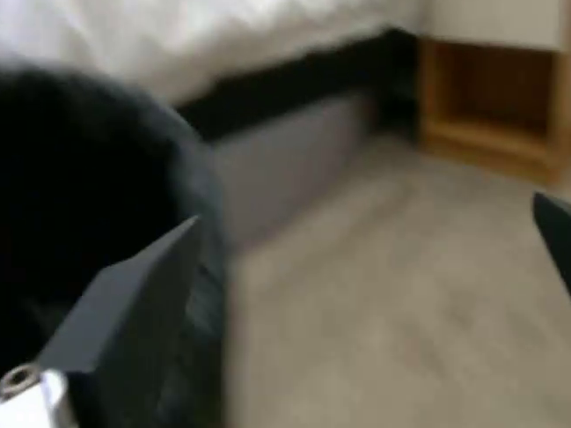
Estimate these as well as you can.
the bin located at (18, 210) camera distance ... 35cm.
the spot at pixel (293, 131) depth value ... 101cm.
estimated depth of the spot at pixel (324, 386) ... 65cm.
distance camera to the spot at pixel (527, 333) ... 68cm.
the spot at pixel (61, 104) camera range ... 32cm.
